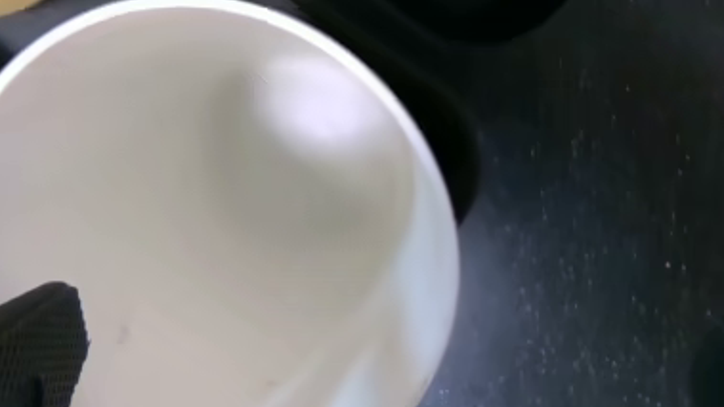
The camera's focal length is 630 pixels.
Relative to the end effector, the white cup at (218, 174) falls on the left.
Counting only the direction the gripper points, the white cup at (218, 174) is ahead of the jaw tips by 0.06 m.
